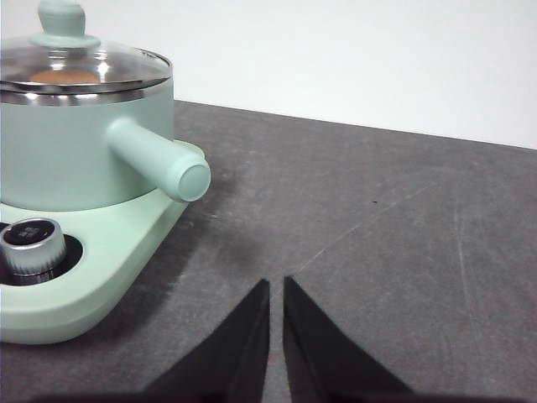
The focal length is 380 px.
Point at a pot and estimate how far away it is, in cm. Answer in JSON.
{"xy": [88, 143], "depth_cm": 26.2}
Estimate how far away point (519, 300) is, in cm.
33.3
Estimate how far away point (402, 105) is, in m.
0.695
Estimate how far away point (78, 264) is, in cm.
23.6
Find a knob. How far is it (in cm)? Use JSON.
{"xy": [32, 243], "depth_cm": 22.0}
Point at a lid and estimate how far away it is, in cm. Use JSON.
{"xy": [59, 60], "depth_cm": 26.4}
